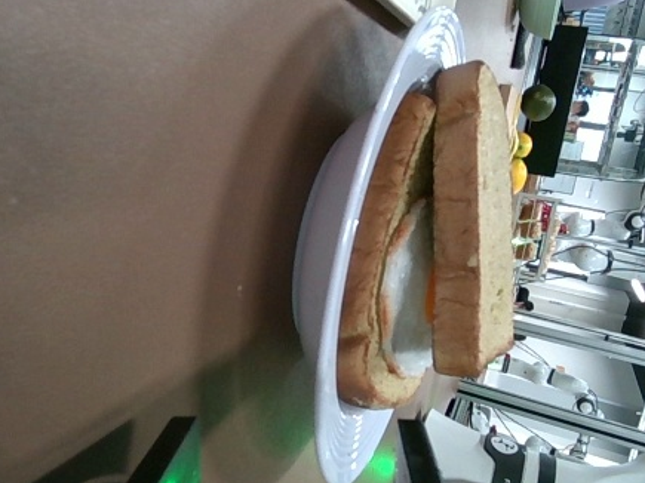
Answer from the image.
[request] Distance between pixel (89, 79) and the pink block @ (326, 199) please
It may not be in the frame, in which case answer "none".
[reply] none
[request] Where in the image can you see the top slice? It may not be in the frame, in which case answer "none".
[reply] (472, 227)
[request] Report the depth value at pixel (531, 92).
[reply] Approximately 1.087 m.
